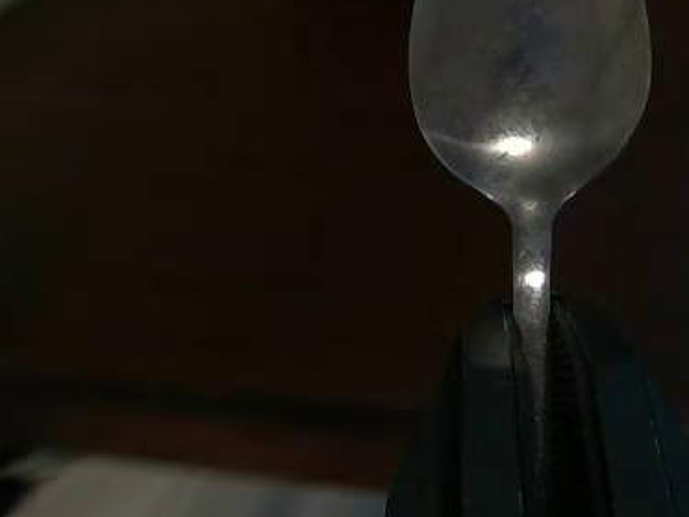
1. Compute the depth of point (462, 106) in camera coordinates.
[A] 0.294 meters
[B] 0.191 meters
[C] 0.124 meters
C
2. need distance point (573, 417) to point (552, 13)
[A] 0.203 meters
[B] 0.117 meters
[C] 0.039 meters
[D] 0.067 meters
D
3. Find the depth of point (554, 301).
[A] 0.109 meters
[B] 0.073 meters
A
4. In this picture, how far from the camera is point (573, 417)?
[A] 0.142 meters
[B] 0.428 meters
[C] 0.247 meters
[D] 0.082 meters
D
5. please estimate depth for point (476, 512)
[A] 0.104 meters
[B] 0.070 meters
B
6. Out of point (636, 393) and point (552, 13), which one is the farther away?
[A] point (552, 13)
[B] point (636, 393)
A
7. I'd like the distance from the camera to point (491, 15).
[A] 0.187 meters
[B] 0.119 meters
B
